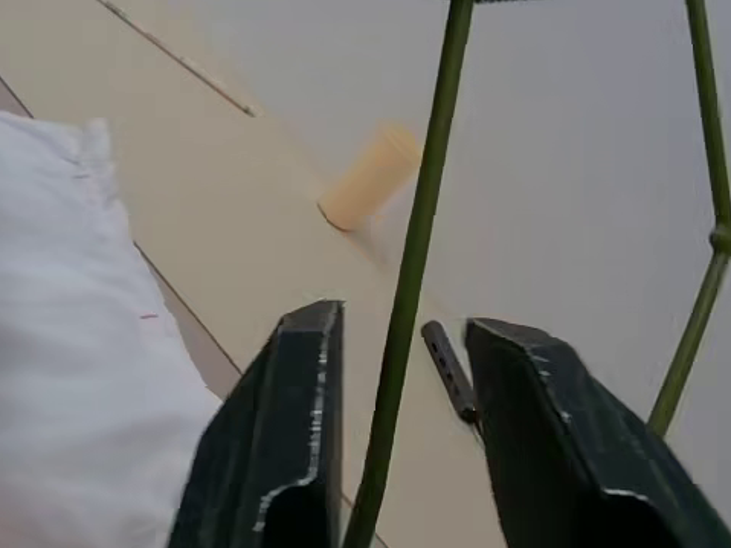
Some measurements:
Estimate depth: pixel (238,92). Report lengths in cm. about 75.5 cm
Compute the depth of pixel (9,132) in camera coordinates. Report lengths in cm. about 34.8 cm
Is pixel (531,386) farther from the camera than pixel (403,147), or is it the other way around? pixel (403,147)
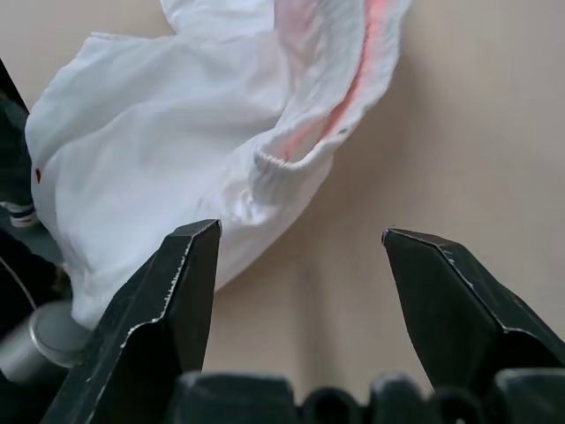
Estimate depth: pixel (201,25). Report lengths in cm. about 27.3 cm
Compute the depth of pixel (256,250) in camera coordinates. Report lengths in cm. about 15.2 cm
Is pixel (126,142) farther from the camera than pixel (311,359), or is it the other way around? pixel (126,142)
